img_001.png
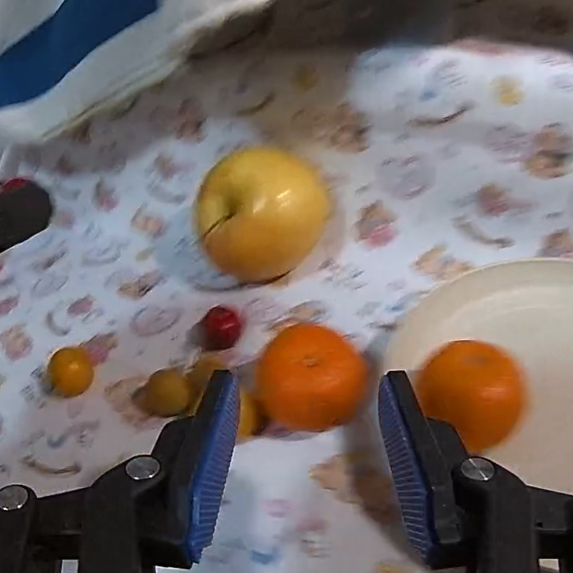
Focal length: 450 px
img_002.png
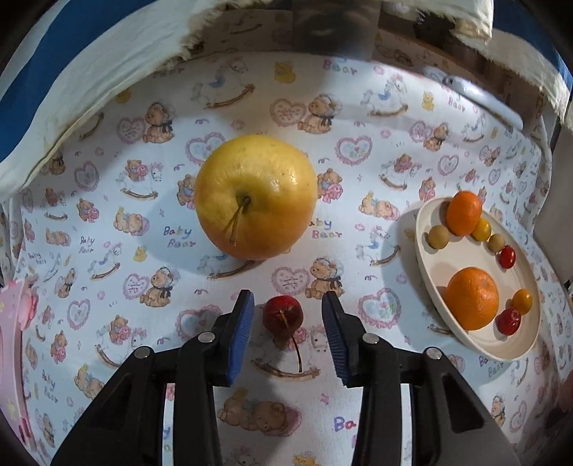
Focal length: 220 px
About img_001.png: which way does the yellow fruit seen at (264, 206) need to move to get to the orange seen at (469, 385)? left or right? right
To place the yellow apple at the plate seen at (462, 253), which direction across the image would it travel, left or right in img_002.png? right
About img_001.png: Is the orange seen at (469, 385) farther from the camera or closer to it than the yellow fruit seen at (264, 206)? closer
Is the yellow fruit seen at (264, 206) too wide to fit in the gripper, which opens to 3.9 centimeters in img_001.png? yep
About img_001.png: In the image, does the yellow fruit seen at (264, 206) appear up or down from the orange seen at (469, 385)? up
